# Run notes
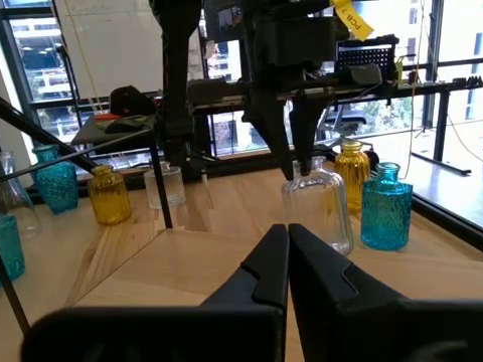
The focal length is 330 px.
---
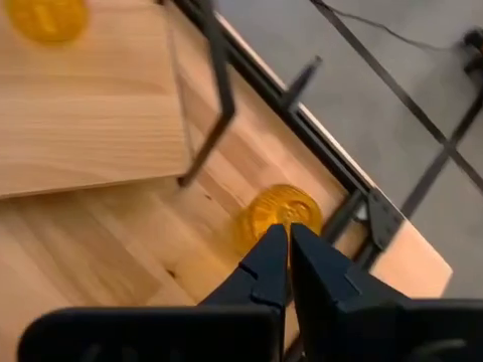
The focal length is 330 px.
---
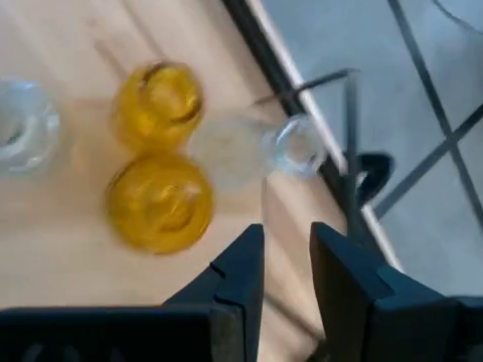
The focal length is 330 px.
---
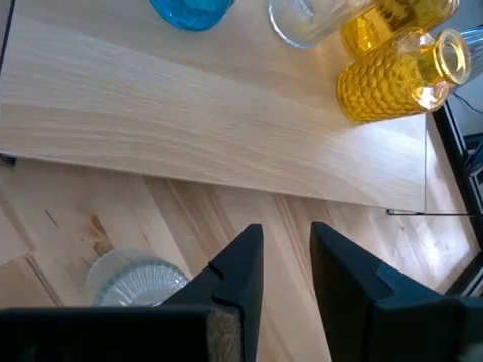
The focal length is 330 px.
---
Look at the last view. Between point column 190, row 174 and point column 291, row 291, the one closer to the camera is point column 190, row 174.
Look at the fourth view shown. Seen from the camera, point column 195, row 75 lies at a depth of 255 mm.
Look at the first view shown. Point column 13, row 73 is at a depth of 3054 mm.
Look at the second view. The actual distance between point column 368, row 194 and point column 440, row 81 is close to 1889 mm.
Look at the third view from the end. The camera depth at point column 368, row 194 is 414 mm.
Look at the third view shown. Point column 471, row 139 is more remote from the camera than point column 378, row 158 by 1422 mm.
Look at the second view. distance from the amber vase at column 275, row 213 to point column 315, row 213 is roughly 38 mm
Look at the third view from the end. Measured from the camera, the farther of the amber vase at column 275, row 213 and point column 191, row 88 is point column 191, row 88.
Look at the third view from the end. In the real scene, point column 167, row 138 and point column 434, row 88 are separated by 1998 mm, point to point.
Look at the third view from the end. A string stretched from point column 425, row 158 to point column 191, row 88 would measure 1636 mm.
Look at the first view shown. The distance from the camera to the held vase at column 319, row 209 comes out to 296 mm.
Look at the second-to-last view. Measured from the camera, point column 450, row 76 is 1752 mm away.
